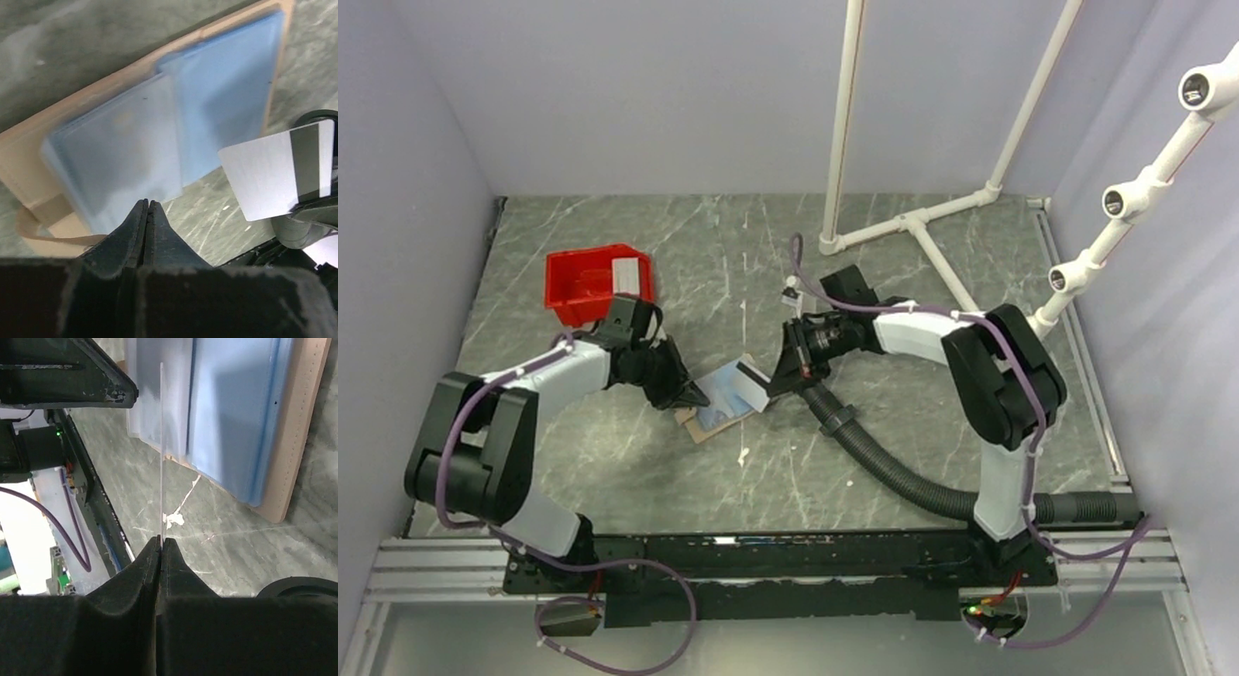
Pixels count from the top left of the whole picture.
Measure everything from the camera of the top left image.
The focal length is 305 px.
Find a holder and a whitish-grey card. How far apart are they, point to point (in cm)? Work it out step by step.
Holder: at (12, 151), depth ≈ 11.2 cm
Whitish-grey card: at (277, 169), depth ≈ 16.5 cm
Difference in the image plane ≈ 11.8 cm
Depth difference = 16.5 - 11.2 = 5.3 cm
Straight-line distance = sqrt(difference in the image plane^2 + depth difference^2) = sqrt(11.8^2 + 5.3^2) = 12.9 cm
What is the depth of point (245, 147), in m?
0.152
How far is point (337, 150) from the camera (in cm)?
23.4
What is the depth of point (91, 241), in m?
0.154
